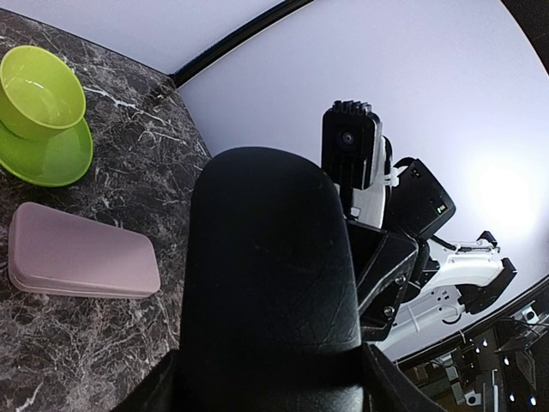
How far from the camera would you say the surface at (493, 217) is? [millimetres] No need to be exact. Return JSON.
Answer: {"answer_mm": 599}
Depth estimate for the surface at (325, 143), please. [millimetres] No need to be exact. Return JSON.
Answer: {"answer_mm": 186}
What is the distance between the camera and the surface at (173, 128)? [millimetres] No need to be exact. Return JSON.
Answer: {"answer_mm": 578}
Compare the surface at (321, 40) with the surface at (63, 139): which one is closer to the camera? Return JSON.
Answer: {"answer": "surface at (63, 139)"}
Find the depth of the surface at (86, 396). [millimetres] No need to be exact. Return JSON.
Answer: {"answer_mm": 178}
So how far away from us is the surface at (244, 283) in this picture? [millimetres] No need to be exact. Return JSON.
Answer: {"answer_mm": 89}
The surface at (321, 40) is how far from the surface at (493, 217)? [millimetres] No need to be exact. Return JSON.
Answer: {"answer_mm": 638}
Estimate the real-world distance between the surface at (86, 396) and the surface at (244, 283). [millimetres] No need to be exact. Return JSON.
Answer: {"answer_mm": 215}
